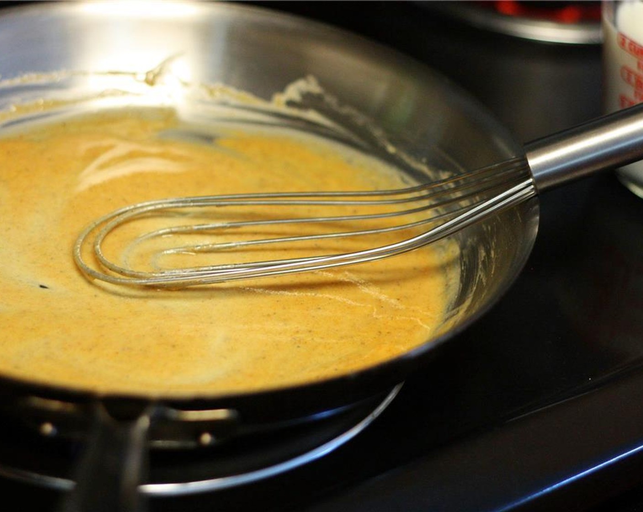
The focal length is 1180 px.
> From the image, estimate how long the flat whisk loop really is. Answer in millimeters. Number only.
160
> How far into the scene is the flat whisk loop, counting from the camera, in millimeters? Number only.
440
